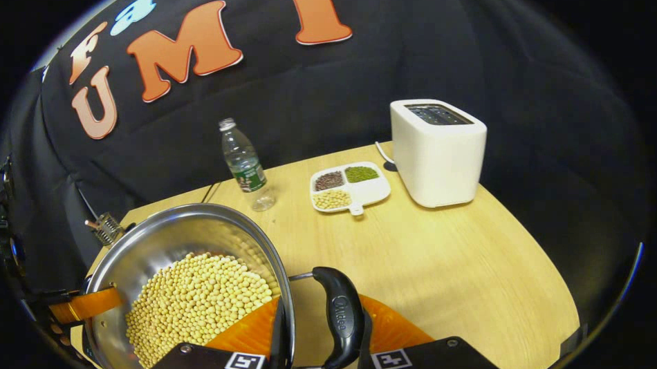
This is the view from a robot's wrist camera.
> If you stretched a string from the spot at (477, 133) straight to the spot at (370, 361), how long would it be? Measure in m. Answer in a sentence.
My estimate is 0.319 m.
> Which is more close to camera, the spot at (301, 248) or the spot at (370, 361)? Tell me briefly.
Closer: the spot at (370, 361)
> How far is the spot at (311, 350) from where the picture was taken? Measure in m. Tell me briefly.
0.180 m.
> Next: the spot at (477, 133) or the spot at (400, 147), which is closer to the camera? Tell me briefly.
Closer: the spot at (477, 133)
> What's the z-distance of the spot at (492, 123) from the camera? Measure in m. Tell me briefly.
About 0.592 m from the camera.
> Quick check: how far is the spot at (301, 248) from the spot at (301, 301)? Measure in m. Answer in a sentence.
They're about 0.108 m apart.
